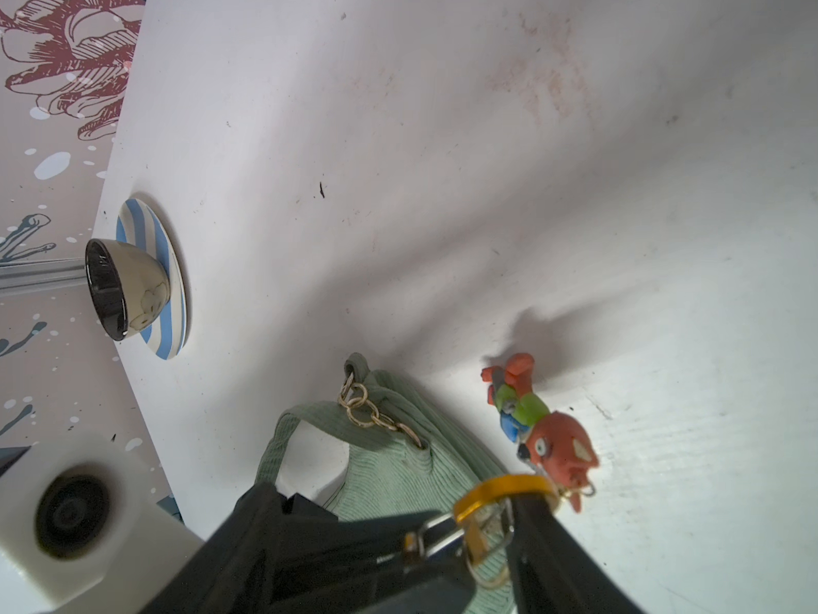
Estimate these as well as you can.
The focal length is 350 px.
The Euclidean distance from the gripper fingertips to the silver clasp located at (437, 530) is 0.8 inches.
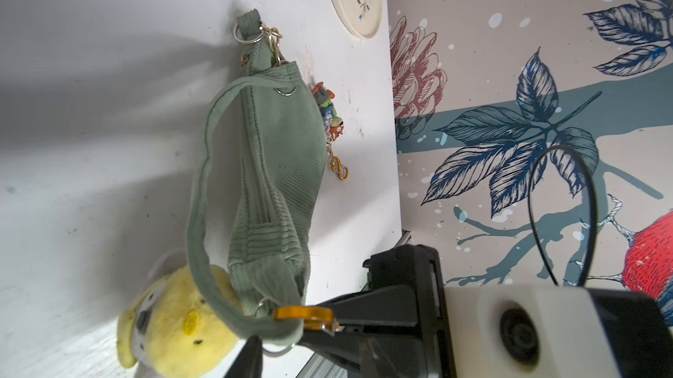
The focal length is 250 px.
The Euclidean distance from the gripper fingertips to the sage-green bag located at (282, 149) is 6.2 inches.
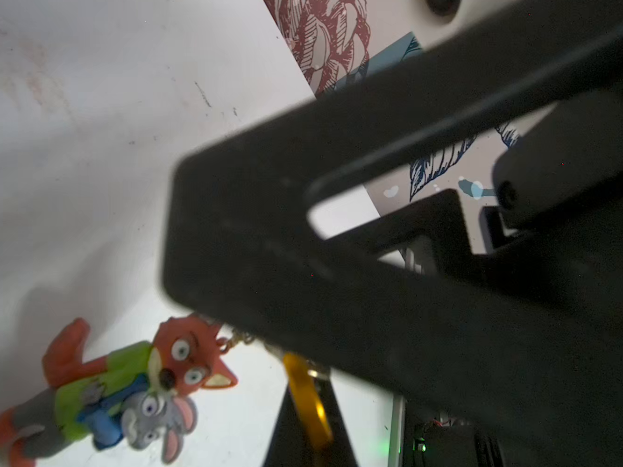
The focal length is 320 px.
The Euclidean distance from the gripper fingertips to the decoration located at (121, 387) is 2.5 inches.
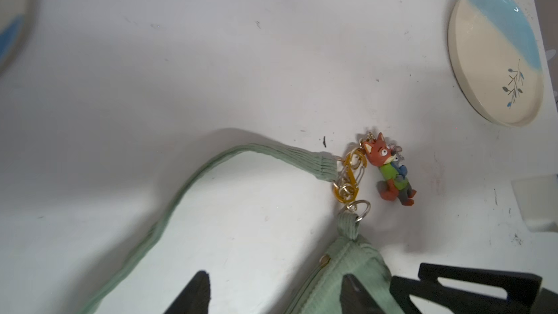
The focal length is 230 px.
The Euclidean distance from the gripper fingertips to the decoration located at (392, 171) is 7.3 inches.
